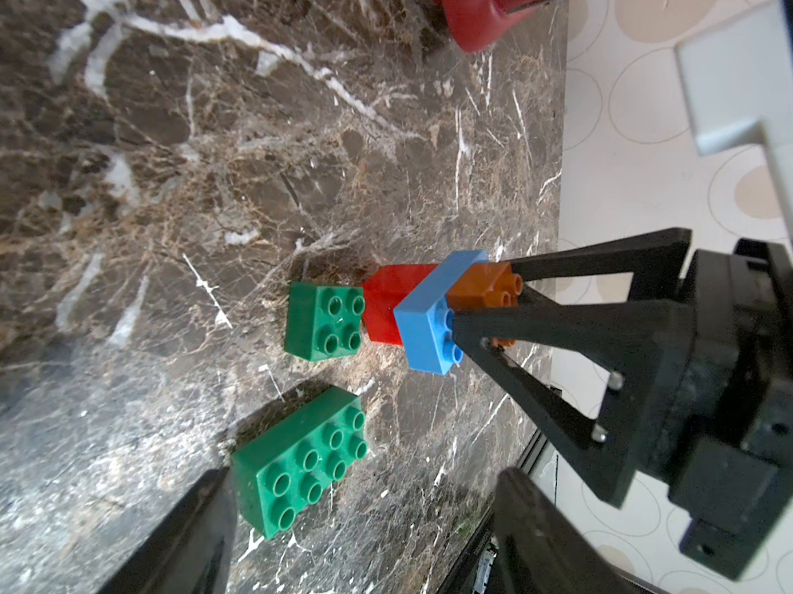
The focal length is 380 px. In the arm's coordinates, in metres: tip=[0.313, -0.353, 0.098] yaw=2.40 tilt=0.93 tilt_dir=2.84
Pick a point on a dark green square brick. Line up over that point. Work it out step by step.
Dark green square brick: pixel (324, 321)
Spot straight below the gripper: (191, 393)
Offset right in the picture ≈ 0.053 m
Offset up in the picture ≈ 0.020 m
Picture right, in the arm's axes = (cos(yaw), sin(yaw)) = (cos(2.40), sin(2.40)) = (-0.737, 0.675)
Picture up, in the arm's axes = (-sin(yaw), cos(yaw)) = (-0.675, -0.737)
Move = offset right × picture right + offset up × picture up = 0.053 × (-0.737, 0.675) + 0.020 × (-0.675, -0.737) = (-0.053, 0.021) m
Goal = tip + move = (0.313, -0.353) + (-0.053, 0.021) = (0.260, -0.332) m
Length of the move = √((-0.053)² + 0.021²) = 0.057 m
Already lined up (within 0.02 m)? 0.057 ≥ 0.02, so no
